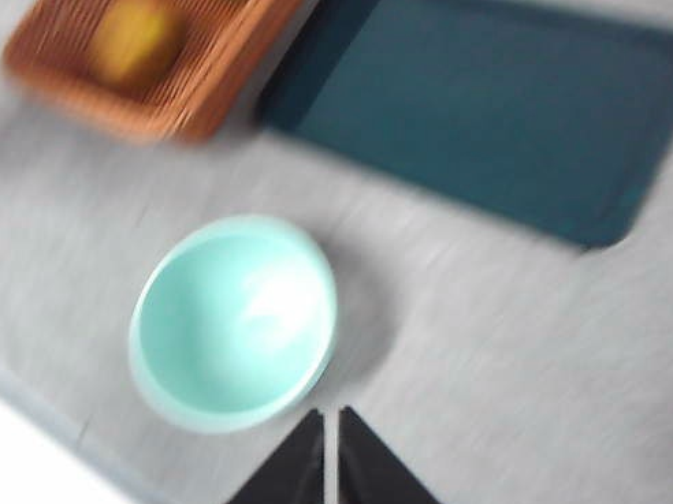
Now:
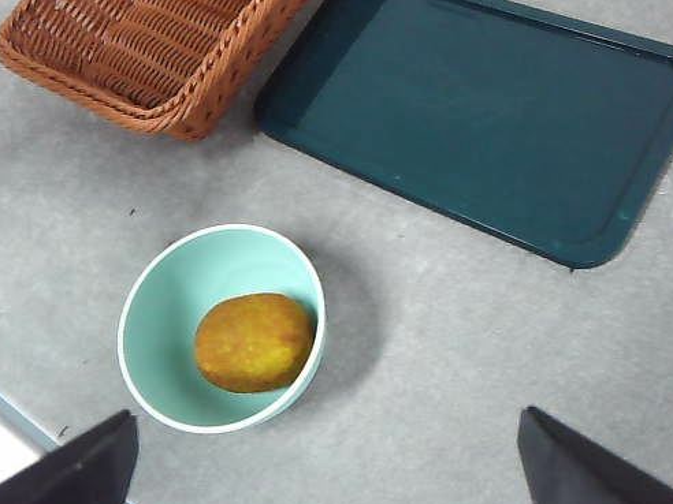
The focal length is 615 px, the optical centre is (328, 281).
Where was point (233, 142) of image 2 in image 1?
[238, 141]
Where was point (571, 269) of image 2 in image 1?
[582, 250]
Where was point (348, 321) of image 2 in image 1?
[359, 312]
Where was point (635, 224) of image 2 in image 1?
[644, 203]
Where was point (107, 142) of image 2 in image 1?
[116, 147]
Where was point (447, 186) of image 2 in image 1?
[454, 174]
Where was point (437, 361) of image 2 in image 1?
[449, 348]
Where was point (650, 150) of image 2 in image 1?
[656, 129]
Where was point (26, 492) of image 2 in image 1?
on the gripper
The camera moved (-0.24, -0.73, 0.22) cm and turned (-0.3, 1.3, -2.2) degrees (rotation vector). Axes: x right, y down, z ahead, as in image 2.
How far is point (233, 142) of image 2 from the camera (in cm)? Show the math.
In image 1: (238, 141)
Lens distortion: small
Corrected for the turn = (238, 141) rotated by (0.3, -1.3, 2.2) degrees = (229, 133)
Parallax in y = 133 - 142 = -9 px, too small to triangulate
Estimated depth: about 45.4 cm
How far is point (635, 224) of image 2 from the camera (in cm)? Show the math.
In image 1: (644, 203)
Lens distortion: small
Corrected for the turn = (644, 203) rotated by (0.3, -1.3, 2.2) degrees = (630, 212)
Parallax in y = 212 - 224 = -12 px
Pixels from centre = 212 - 281 = -69 px
Depth = (focal length * move down - pixels from centre * move ahead) / parallax = (615 * (-0.73) - (-69) * 0.22) / (-12) = (-448.95 - (-15.18)) / (-12) = -433.77 / (-12) = 36.1 cm
